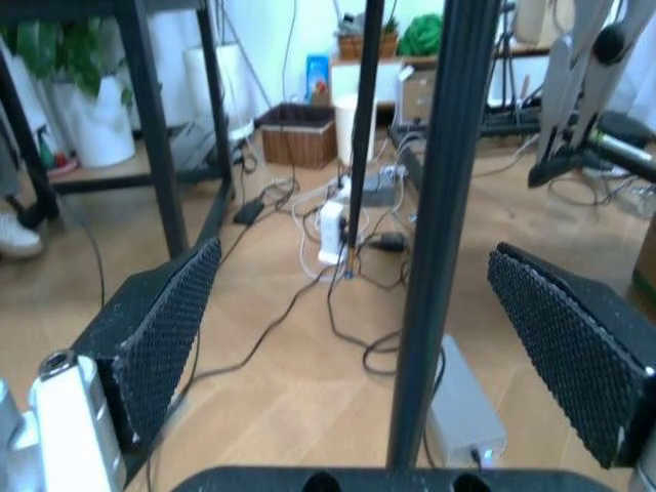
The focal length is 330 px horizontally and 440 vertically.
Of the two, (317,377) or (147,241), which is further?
(147,241)

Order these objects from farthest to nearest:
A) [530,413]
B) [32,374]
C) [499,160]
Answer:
[499,160], [32,374], [530,413]

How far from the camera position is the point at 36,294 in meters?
1.197

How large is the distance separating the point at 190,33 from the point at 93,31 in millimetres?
665

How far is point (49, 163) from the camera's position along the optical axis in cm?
204.3

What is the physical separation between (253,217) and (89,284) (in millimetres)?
651

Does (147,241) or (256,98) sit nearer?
(147,241)

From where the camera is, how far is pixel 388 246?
50.55 inches

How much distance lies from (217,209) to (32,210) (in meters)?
0.932

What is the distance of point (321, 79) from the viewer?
225.0 cm

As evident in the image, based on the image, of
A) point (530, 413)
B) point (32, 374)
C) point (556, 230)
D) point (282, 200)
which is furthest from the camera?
point (282, 200)

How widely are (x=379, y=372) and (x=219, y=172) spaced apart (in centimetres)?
115.5

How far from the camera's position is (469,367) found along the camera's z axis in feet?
2.882

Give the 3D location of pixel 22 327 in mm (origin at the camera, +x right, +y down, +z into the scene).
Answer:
(-998, 191, 1073)

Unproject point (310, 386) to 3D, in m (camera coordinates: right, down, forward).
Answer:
(-0.044, 0.267, 0.858)

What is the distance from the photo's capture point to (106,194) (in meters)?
1.820

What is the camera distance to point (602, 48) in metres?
1.164

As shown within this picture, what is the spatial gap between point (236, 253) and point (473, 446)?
0.966 meters

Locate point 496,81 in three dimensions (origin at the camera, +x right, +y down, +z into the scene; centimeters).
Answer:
(109.4, -81.2, 213.4)

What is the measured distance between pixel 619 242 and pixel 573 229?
0.148 m

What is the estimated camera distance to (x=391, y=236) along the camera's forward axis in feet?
4.308

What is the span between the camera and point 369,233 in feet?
4.538
